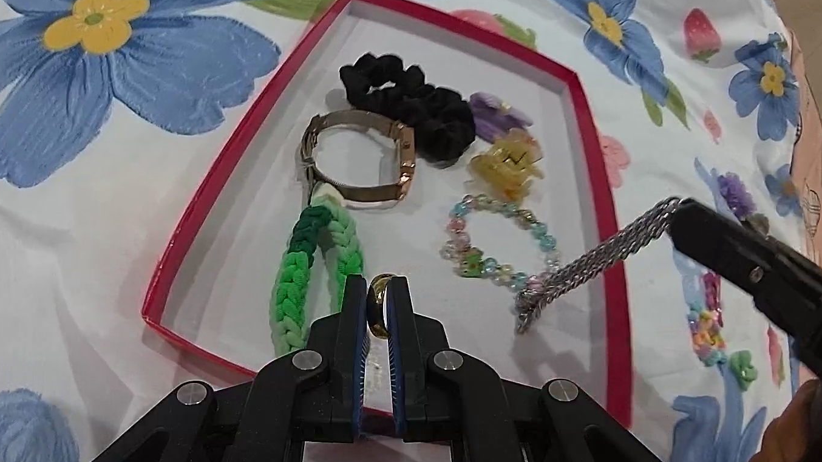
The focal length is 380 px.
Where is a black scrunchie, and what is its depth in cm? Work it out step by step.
Position in the image: (440, 117)
Edge pixels: (354, 63), (469, 145)
Span in pixels = sqrt((469 - 354)**2 + (145 - 63)**2) = 141 px
Actual span ~ 8.6 cm
Distance from the camera = focal length * actual span / span in pixels = 380 * 8.6 / 141 = 23.2 cm
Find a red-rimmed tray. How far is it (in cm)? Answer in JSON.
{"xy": [207, 298], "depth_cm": 13.9}
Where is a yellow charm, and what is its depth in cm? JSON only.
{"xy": [507, 167], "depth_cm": 20.1}
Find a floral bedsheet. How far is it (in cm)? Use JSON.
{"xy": [82, 76], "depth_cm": 16.8}
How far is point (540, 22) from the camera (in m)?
0.358
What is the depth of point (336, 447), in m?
0.114
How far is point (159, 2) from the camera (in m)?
0.215
